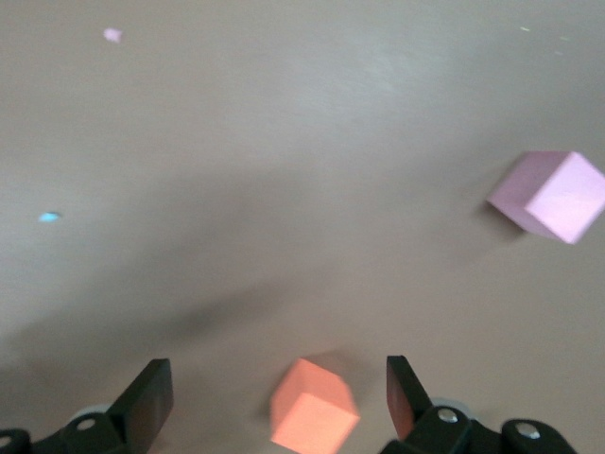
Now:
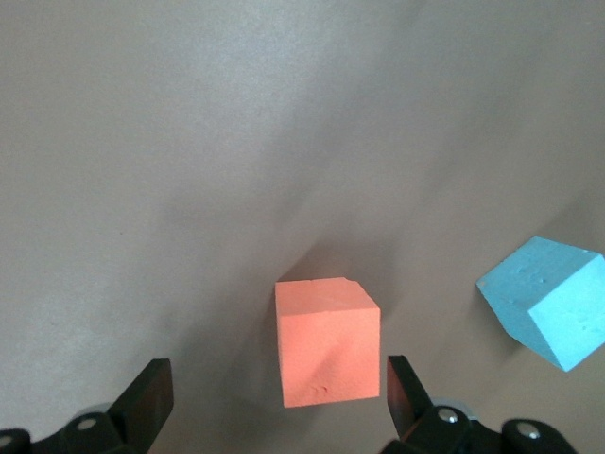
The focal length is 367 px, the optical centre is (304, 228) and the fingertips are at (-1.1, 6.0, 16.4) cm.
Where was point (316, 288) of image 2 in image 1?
[322, 377]
